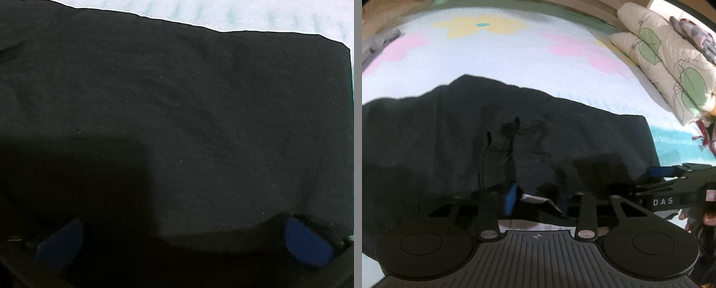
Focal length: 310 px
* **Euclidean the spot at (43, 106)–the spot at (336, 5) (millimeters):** 232
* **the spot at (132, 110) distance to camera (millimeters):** 156
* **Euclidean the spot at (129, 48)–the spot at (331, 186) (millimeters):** 137
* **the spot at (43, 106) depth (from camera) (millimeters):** 164
